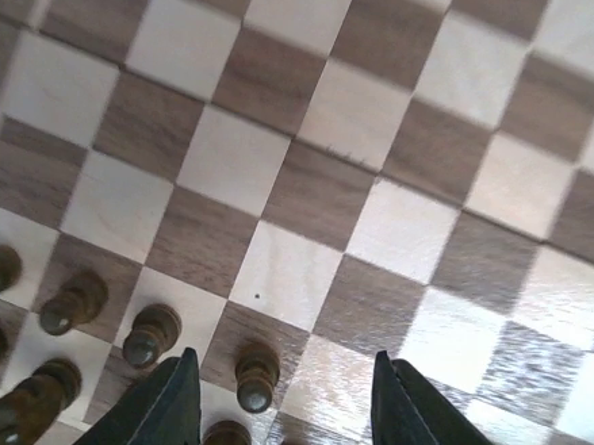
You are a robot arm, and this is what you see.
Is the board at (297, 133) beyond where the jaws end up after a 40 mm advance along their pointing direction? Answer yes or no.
Yes
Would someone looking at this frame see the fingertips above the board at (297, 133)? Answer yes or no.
No
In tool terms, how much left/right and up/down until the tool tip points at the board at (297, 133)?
2 mm right; 16 mm up
